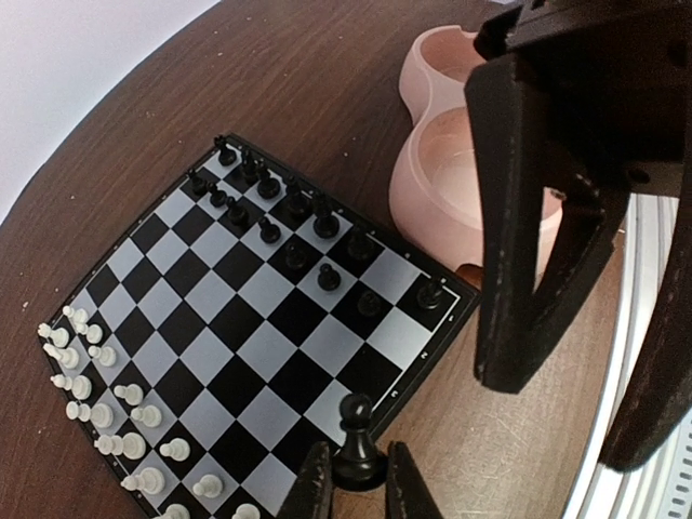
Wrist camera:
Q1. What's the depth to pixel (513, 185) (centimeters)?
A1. That's 7.0 centimeters.

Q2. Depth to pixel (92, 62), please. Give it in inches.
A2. Approximately 15.7 inches.

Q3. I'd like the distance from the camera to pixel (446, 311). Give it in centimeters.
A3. Around 24.1 centimeters.

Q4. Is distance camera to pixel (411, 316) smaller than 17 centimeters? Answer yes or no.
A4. no

